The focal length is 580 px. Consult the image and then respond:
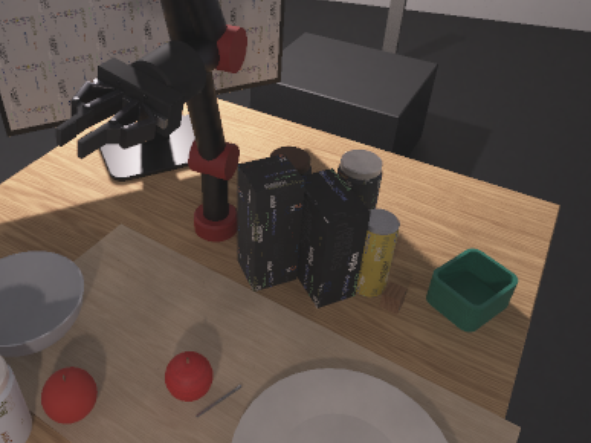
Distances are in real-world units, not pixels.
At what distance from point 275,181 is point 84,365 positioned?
35.0 centimetres

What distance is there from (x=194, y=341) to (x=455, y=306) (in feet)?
1.197

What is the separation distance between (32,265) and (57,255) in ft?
0.144

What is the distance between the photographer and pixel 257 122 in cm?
122.3

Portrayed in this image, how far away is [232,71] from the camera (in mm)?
691

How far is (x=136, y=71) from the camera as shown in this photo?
0.585 metres

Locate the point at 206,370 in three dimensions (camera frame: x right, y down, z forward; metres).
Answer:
(-0.109, 0.181, 0.710)

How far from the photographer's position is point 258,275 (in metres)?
0.850

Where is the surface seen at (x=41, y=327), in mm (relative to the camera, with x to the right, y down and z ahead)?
(-352, 148, 787)

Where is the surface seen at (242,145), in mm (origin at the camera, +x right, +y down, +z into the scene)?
(-108, -152, 1156)

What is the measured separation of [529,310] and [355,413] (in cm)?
32.3

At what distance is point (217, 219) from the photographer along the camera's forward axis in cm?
92.7

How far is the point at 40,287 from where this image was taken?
32.36 inches

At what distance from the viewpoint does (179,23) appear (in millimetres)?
640

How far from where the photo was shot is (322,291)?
833 mm

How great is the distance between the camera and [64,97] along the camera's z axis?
0.971 meters
